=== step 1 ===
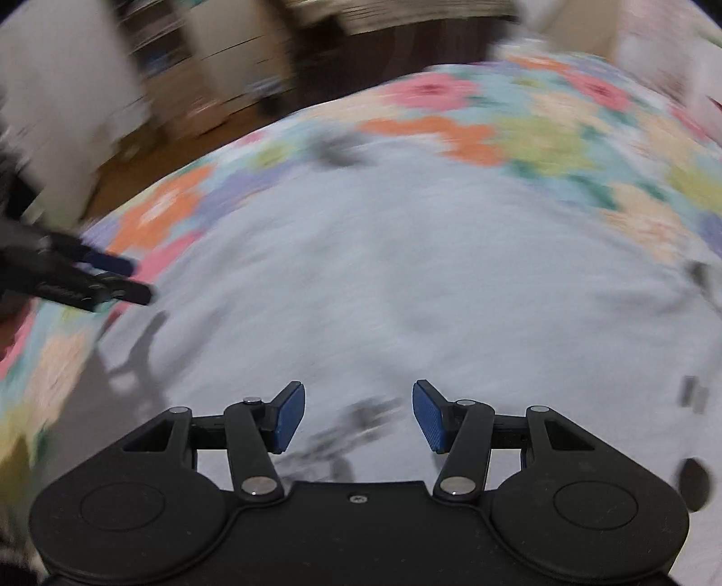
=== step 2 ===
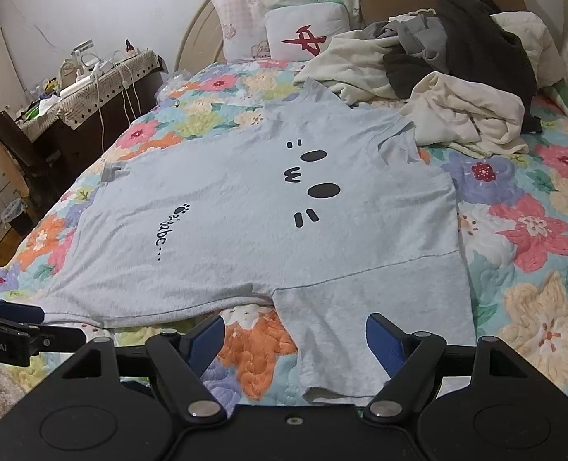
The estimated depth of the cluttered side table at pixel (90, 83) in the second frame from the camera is 1141 mm.
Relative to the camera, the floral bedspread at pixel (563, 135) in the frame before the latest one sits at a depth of 364 mm.
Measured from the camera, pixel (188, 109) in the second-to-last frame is 2208 mm away.
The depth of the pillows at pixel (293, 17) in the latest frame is 976 mm.
